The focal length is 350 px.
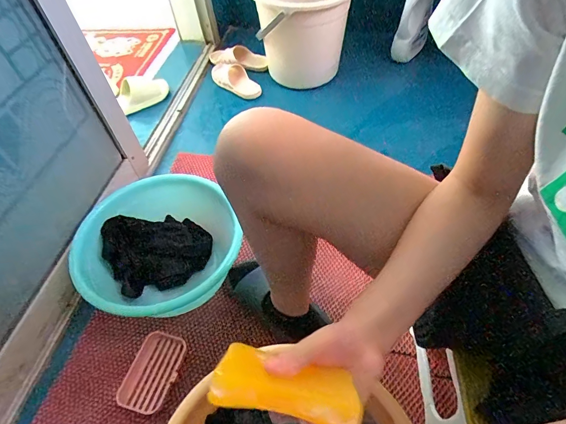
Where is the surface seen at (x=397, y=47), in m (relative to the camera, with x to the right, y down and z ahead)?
(0.371, -0.532, 1.123)

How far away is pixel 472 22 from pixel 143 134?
0.921 m

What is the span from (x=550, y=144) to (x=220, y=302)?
1.973 ft

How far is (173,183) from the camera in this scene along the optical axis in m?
0.767

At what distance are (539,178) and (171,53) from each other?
4.027 feet

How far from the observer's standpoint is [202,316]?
0.694 m

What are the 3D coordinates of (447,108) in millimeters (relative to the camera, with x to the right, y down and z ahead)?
(585, -369, 1239)

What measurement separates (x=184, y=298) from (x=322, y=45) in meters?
0.807

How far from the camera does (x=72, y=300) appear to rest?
69.8 centimetres

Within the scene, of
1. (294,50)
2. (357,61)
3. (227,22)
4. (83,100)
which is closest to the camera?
(83,100)

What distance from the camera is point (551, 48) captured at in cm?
22.6

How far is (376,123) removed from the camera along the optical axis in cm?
126.8

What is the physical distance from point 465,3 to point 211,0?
110.9 cm

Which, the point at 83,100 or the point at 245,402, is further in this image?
the point at 83,100

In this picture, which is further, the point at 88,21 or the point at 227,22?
the point at 227,22

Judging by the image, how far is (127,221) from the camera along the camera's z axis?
75.1 centimetres

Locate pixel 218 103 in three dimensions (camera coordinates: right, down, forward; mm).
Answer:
(-203, -342, 1097)

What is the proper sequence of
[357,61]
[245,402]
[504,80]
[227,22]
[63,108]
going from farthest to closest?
[227,22] → [357,61] → [63,108] → [504,80] → [245,402]

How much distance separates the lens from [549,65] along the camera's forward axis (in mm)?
230

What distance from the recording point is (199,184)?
0.776 m

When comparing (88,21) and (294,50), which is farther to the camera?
(88,21)

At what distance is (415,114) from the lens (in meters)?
1.262

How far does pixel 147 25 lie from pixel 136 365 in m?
1.170
